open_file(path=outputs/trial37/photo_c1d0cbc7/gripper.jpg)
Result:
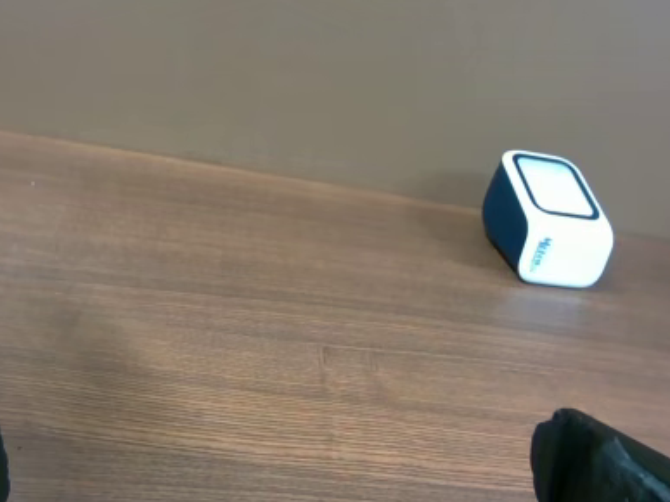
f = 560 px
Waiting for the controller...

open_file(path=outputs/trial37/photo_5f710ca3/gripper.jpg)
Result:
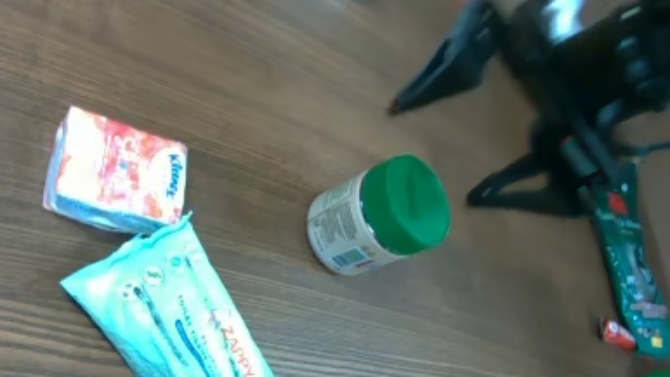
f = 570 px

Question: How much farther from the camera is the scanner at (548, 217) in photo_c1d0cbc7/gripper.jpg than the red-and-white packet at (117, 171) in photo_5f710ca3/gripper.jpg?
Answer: 19.8 cm

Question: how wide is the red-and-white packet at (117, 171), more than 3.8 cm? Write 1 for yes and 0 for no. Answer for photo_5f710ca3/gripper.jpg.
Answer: 1

